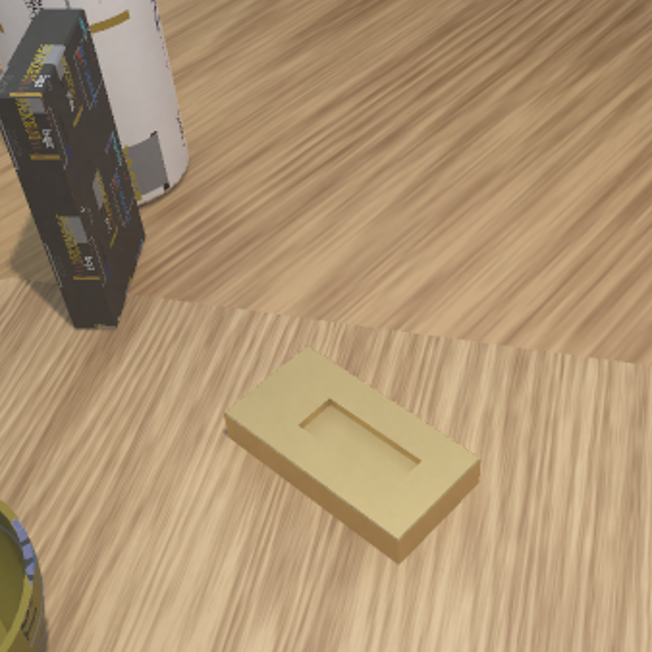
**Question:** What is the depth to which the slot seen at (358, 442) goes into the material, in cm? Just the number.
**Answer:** 0.4

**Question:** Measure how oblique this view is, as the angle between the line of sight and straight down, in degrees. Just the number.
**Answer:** 45

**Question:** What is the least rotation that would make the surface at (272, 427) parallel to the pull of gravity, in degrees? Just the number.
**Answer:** 90

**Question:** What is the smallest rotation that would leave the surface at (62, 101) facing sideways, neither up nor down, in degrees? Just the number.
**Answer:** 0

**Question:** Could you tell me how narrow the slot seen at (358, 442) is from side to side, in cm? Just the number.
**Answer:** 1.6

